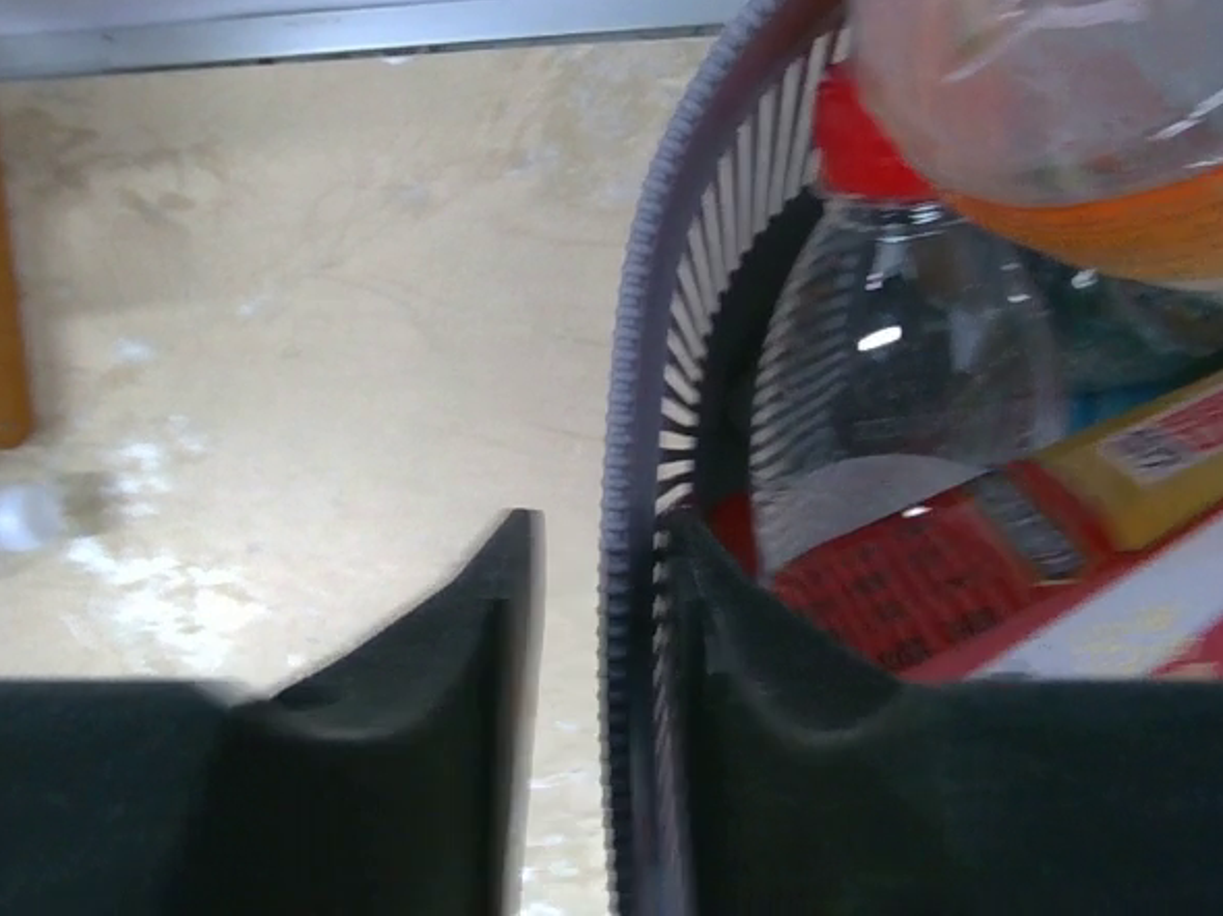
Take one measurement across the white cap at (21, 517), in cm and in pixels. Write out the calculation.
True span ≈ 3.1 cm
Endpoints: (21, 483), (21, 552)
Apparent span = 552 − 483 = 69 px
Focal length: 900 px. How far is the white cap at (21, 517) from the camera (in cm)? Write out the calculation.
Distance = focal length × true span ÷ apparent span = 900 × 3.1 ÷ 69 = 40.4 cm
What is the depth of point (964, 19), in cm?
11.7
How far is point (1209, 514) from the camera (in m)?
0.130
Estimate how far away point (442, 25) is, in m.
0.432
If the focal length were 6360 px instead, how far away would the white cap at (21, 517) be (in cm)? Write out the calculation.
Distance = focal length × true span ÷ apparent span = 6360 × 3.1 ÷ 69 = 285.7 cm
